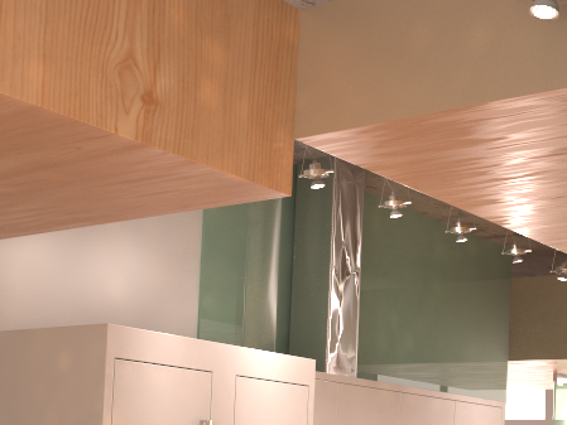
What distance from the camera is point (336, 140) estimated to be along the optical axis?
3472 mm

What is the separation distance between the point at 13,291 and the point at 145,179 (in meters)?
1.42

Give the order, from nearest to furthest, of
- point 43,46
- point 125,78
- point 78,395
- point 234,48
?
point 43,46 < point 125,78 < point 234,48 < point 78,395

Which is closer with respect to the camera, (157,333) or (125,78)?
(125,78)

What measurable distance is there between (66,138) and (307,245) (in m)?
2.91

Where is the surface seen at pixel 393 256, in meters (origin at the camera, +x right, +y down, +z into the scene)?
(0.65, 0.26, 6.62)

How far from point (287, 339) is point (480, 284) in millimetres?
2058

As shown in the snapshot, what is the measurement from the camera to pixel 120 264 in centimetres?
499

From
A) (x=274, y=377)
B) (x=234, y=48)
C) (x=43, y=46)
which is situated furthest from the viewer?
(x=274, y=377)

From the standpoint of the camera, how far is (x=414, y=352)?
6.70m

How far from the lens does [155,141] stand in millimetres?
3029

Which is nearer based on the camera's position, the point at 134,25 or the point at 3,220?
the point at 134,25

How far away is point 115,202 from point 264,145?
1.90 feet

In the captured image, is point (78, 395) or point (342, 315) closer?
point (78, 395)

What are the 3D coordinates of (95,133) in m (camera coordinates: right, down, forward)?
(-0.47, -0.19, 2.93)

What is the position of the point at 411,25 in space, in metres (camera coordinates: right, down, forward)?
(0.36, -0.52, 3.28)

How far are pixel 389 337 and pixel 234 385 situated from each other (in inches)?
89.1

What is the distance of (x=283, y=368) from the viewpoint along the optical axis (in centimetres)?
465

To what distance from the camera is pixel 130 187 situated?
345 cm

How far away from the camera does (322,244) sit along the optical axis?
5.73 metres

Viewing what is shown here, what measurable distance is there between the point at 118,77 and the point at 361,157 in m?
0.96

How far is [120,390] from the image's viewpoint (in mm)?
3943

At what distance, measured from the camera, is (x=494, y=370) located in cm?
743
